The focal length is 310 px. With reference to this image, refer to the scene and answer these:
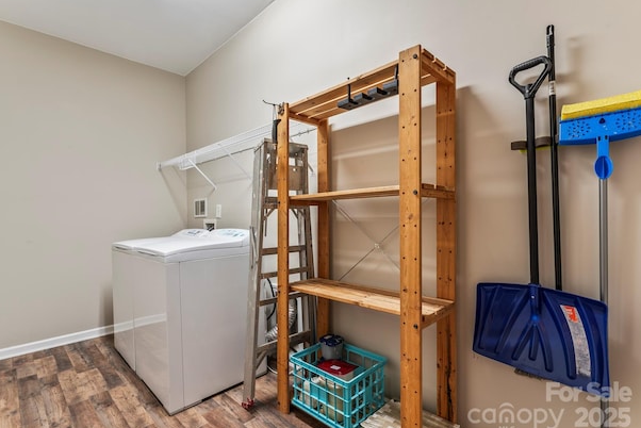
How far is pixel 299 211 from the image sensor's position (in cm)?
200

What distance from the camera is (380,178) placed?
1723mm

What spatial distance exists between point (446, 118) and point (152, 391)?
229cm

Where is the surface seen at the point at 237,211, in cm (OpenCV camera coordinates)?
(-73, -2, 272)

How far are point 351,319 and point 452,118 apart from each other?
1.22m

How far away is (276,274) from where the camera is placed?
1847 millimetres

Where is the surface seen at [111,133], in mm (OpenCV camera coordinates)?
(-2047, -785, 3009)

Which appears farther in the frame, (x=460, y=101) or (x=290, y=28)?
(x=290, y=28)

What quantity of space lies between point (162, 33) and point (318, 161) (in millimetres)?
1983

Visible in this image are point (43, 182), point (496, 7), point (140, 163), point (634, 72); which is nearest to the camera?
point (634, 72)

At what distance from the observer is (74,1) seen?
2.29 metres

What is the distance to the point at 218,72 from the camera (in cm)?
297

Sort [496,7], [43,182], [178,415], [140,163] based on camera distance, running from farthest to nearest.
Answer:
[140,163] → [43,182] → [178,415] → [496,7]

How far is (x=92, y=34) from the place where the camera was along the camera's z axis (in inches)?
106

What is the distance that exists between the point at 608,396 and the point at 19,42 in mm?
4275

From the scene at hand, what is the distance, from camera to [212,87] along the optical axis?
3075 mm

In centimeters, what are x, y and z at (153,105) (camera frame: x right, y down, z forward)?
(-177, -115, 329)

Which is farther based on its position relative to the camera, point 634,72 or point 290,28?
point 290,28

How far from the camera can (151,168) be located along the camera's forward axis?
10.7 feet

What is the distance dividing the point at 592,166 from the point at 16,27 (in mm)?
4003

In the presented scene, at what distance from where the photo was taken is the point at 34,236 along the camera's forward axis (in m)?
2.60

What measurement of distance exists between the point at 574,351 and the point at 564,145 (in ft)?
2.39
